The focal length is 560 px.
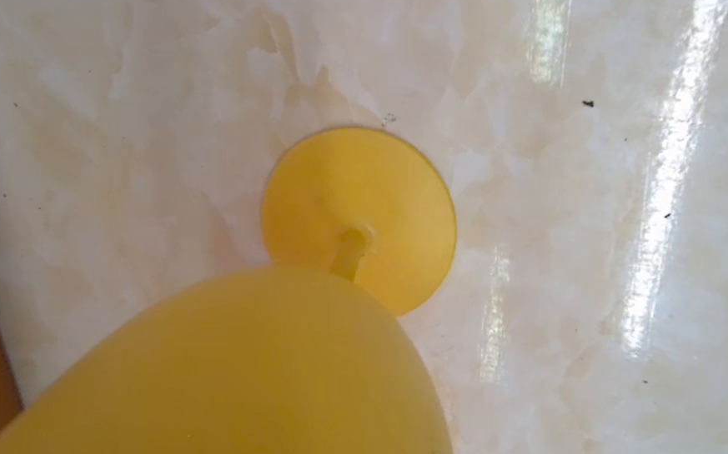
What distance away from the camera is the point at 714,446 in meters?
0.223

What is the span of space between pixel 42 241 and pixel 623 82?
23.3 cm

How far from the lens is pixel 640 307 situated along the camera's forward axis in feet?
0.683

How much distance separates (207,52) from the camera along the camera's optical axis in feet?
0.686

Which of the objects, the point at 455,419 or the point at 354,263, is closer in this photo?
the point at 354,263

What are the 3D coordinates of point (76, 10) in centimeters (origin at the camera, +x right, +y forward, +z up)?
(-9.8, 21.4, 7.0)

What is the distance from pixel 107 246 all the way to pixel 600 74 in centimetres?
20.1

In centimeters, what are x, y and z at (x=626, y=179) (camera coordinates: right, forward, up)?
(9.6, 19.2, 1.6)

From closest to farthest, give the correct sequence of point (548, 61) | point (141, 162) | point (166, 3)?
point (548, 61)
point (166, 3)
point (141, 162)

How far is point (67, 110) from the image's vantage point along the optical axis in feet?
0.748

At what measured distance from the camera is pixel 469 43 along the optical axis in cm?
18.9

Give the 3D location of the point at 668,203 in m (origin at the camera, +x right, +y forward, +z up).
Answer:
(0.112, 0.192, 0.008)

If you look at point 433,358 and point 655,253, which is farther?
point 433,358

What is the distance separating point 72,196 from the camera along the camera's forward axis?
24.0cm

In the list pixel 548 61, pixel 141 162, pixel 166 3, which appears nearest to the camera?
pixel 548 61

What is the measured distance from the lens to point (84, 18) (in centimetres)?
21.4

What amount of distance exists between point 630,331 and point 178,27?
0.657 feet

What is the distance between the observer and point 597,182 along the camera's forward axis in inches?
7.69

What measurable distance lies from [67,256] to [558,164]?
200 millimetres

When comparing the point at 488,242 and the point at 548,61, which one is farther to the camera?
the point at 488,242

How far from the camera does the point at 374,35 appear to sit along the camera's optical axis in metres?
0.195

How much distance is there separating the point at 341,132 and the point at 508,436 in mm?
143

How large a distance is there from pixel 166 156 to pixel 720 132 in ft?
0.667
